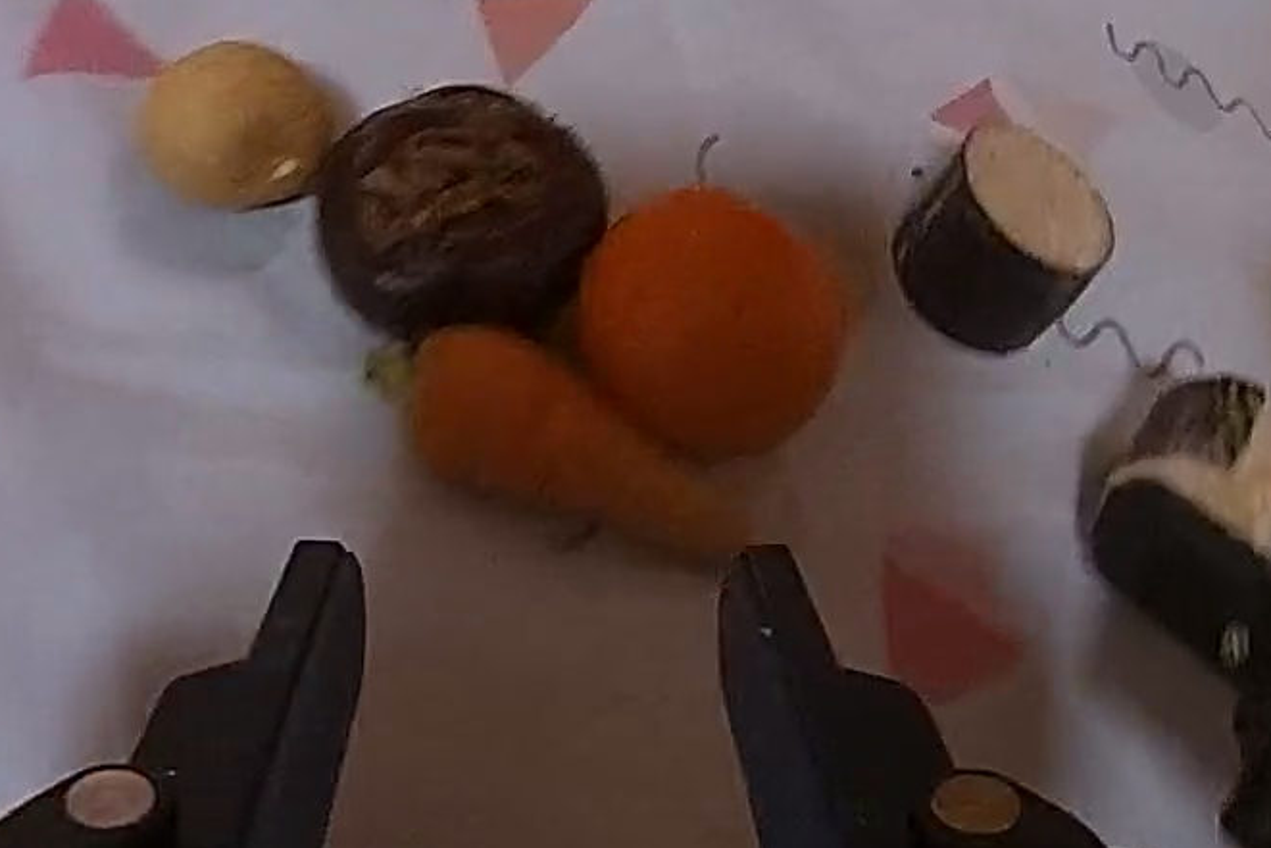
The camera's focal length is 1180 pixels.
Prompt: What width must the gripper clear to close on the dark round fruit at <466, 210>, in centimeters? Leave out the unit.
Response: 4.1

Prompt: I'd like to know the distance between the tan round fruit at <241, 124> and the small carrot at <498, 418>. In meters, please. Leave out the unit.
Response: 0.058

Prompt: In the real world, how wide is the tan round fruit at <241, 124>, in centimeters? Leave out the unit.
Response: 2.8

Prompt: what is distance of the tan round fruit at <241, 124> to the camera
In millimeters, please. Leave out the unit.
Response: 167

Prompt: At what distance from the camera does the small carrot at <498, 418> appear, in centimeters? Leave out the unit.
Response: 15.0

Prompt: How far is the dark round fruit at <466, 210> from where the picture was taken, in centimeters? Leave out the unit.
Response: 16.5

